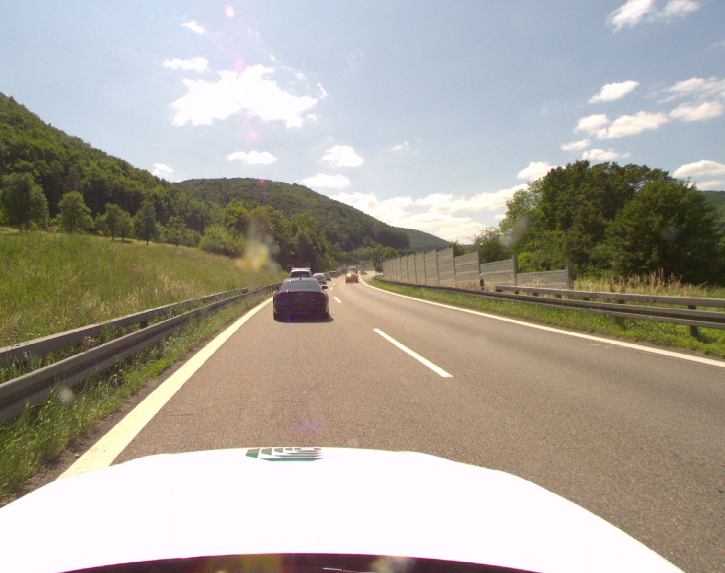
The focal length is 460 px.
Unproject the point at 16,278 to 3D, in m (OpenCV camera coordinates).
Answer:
(-8.77, -0.17, 10.39)

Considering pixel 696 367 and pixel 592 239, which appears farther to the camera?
pixel 592 239

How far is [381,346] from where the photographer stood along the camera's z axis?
32.3ft

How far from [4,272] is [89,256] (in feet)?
22.4

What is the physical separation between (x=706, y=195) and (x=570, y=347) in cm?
4687

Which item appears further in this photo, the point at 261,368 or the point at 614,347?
the point at 614,347

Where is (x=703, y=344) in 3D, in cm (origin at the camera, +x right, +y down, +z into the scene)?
(596, 102, 971)

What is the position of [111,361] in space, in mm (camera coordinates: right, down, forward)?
(-3310, 987, 5655)

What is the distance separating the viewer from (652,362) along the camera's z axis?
336 inches

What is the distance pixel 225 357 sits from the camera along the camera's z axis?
829 centimetres

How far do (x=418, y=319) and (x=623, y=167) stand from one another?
6025cm

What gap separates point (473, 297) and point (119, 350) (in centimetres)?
1640

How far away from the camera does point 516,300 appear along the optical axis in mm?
17353

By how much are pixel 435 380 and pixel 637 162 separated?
72051 mm

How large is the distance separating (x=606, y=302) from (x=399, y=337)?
5.76 m

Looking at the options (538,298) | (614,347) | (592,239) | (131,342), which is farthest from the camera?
(592,239)

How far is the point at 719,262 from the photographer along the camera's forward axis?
47317 millimetres

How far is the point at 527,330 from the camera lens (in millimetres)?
12805

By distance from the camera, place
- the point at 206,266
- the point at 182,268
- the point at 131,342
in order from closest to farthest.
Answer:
the point at 131,342 < the point at 182,268 < the point at 206,266

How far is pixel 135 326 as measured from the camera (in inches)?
300

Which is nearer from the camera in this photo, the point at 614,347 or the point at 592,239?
the point at 614,347

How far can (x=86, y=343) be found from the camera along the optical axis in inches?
198

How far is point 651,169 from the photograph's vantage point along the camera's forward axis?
6623 centimetres
